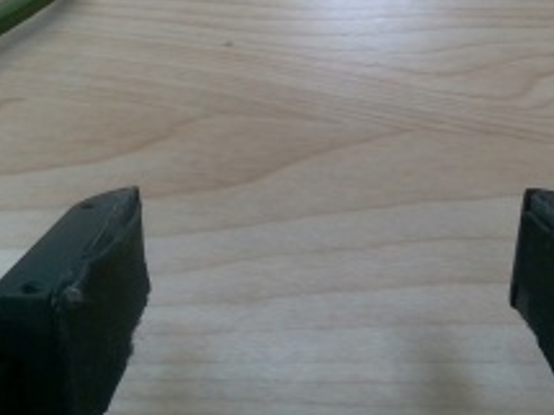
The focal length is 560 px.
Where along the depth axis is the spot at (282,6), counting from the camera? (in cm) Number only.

17.6

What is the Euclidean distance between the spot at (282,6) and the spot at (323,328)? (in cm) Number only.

10.5

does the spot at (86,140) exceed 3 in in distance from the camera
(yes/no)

Yes

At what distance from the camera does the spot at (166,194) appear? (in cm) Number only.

14.1

